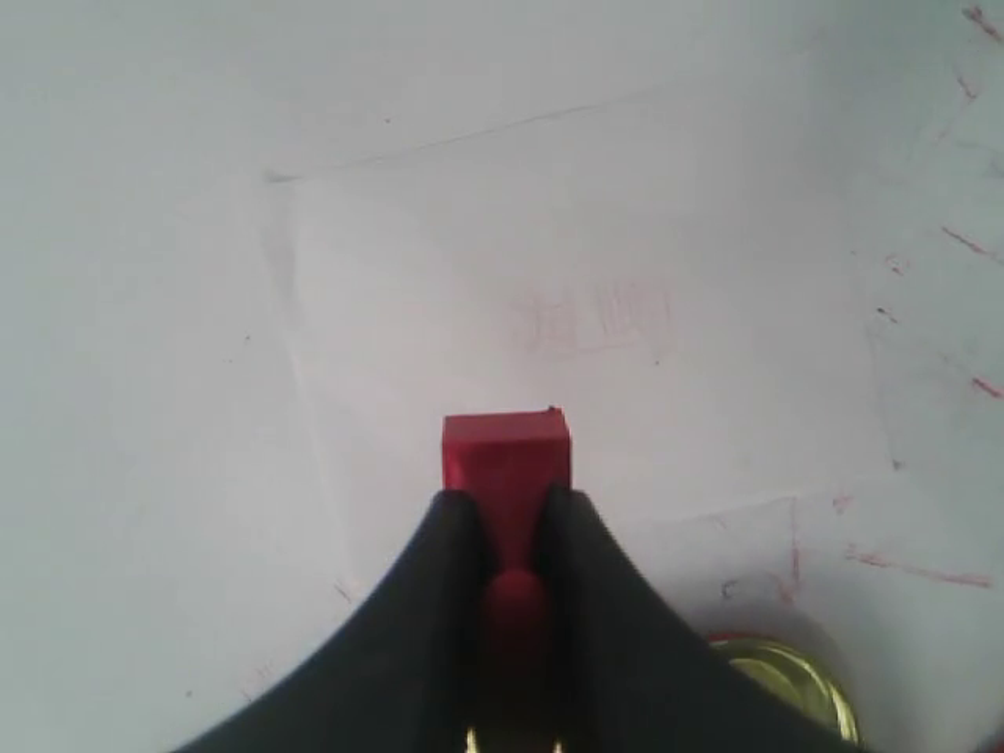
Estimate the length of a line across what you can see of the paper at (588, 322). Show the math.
Real size ≈ 14.0 cm
Opposite edges: (304, 387), (847, 264)
Size in the image = √((847 - 304)² + (387 - 264)²) = 557 px
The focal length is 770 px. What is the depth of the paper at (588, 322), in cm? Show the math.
Depth = focal length · real size / size in the image = 770 · 14.0 / 557 = 19.4 cm
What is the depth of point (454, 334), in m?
0.20
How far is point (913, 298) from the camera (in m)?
0.19
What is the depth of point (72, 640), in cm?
21.0
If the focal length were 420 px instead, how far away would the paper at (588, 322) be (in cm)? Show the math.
Depth = focal length · real size / size in the image = 420 · 14.0 / 557 = 10.6 cm
